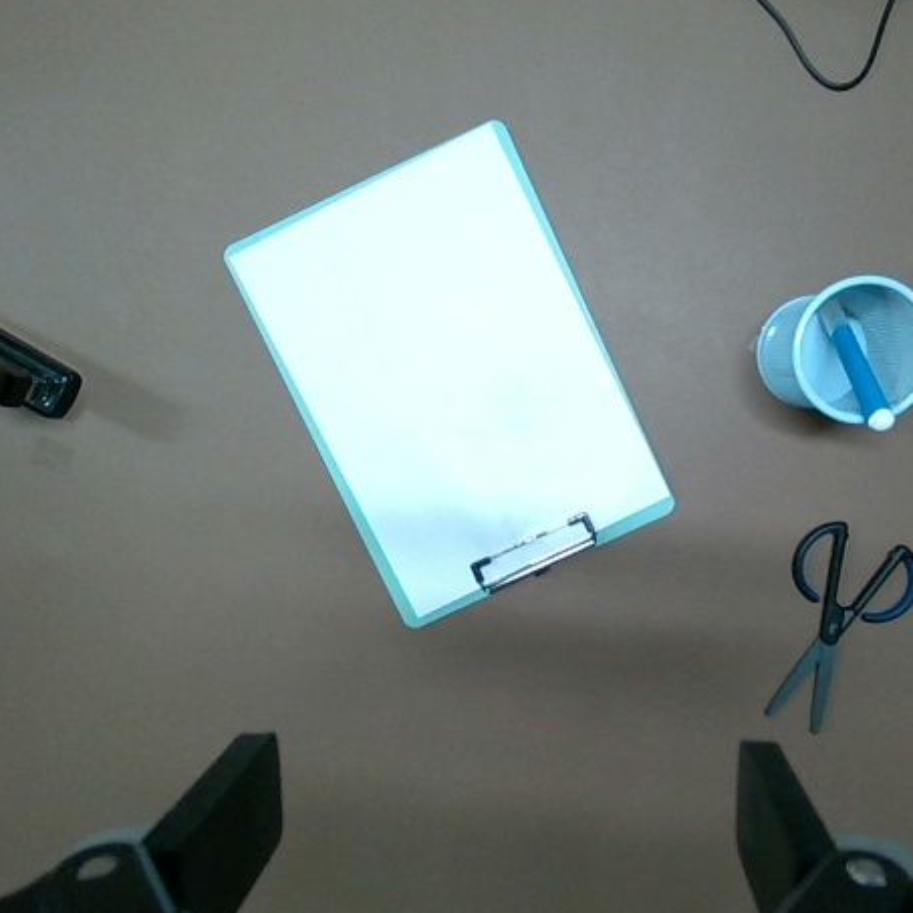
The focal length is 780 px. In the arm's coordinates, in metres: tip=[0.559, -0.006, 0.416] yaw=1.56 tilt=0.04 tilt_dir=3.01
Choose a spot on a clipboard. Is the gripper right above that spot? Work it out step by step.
Clipboard: at (416, 301)
Spot straight below the gripper: (545, 512)
Gap right in the picture: about -0.091 m
Gap up in the picture: about 0.154 m
Picture right, in the arm's axes = (cos(yaw), sin(yaw)) = (cos(1.56), sin(1.56)) = (0.011, 1.000)
Picture up, in the arm's axes = (-sin(yaw), cos(yaw)) = (-1.000, 0.011)
Move = gap right * picture right + gap up * picture up = -0.091 * (0.011, 1.000) + 0.154 * (-1.000, 0.011) = (-0.155, -0.089) m
Target = tip + move = (0.559, -0.006) + (-0.155, -0.089) = (0.404, -0.095) m
Length of the move = sqrt((-0.155)^2 + (-0.089)^2) = 0.179 m
Lined up (within 0.02 m)? 0.179 >= 0.02, so no
